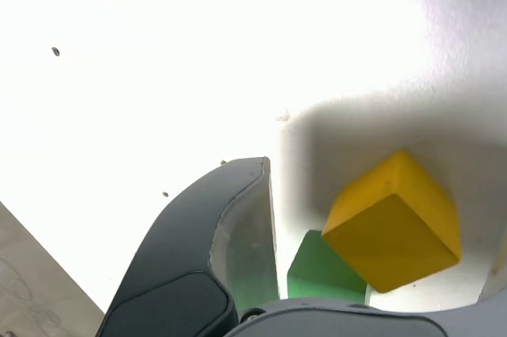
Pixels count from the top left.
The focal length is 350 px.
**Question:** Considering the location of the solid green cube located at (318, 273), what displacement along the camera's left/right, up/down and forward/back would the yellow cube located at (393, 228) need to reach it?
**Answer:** Left by 2.4 centimetres / down by 2.6 centimetres / forward by 3.7 centimetres.

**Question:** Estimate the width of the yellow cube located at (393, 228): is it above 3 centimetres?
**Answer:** Yes.

